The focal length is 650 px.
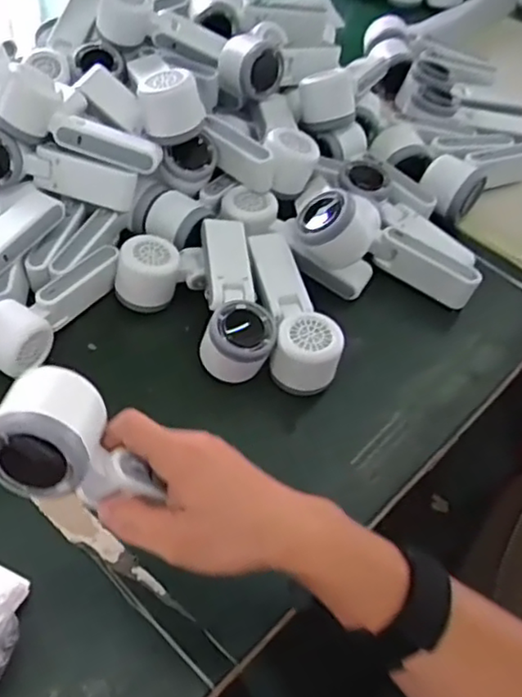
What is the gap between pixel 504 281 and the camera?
74.5cm

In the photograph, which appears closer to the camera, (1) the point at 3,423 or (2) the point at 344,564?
(1) the point at 3,423

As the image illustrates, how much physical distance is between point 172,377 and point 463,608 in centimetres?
31.6

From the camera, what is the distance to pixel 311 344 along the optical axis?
1.865 ft

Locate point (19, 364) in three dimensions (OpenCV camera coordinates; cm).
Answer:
(-20.8, 1.4, 53.3)

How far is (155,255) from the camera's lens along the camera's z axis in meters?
0.606

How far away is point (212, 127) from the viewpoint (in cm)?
69.6

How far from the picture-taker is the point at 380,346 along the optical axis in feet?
2.219

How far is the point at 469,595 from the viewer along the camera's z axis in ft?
1.268

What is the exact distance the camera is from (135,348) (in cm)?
60.7

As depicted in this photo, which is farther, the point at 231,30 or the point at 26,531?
the point at 231,30

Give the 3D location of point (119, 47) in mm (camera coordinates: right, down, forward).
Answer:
(-167, -347, 760)

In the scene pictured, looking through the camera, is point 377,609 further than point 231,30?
No

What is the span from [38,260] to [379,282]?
0.344 meters

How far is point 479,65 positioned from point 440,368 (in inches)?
17.69

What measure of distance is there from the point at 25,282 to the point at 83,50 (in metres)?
0.300

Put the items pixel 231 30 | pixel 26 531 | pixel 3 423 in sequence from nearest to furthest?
pixel 3 423, pixel 26 531, pixel 231 30

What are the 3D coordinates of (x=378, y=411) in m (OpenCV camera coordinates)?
(0.100, 0.057, 0.588)

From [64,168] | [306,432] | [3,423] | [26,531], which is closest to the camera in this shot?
[3,423]

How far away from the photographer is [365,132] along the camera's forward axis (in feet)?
2.622

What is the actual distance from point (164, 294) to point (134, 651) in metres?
0.320

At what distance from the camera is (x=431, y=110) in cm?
82.4

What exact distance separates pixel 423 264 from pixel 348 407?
0.188 meters
